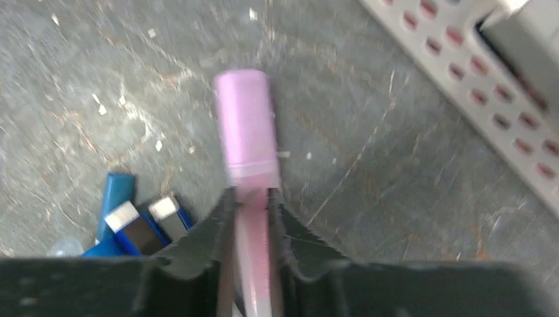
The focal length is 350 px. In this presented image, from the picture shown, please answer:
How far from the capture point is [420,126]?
6.96 inches

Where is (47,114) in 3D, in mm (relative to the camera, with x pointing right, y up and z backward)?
(-109, 21, -157)

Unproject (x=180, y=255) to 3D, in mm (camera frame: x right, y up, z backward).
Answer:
(-22, -21, -76)

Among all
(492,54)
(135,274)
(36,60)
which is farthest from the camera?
(36,60)

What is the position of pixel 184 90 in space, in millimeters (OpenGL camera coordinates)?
(-45, 32, -164)

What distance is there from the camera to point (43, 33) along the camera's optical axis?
156mm

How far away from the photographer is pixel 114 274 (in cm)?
3.3

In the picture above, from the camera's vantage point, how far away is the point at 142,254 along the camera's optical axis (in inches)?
5.65

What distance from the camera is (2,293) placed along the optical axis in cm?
3.1

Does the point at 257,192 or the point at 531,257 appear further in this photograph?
the point at 531,257

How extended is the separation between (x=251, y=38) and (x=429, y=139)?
100 millimetres

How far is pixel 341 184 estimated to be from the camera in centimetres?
17.4

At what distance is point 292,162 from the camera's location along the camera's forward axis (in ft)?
0.559

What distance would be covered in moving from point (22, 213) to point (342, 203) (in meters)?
0.153

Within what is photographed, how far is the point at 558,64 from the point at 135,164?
6.23 inches

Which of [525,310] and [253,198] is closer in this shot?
[525,310]

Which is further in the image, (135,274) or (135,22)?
(135,22)

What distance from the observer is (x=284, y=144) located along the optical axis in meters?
0.170

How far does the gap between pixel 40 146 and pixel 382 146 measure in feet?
0.537

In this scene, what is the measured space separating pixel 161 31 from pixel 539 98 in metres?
0.154

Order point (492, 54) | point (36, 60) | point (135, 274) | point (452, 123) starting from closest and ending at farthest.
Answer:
point (135, 274)
point (492, 54)
point (36, 60)
point (452, 123)

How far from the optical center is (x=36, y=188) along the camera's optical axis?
0.158 metres

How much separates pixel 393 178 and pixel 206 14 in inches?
4.73
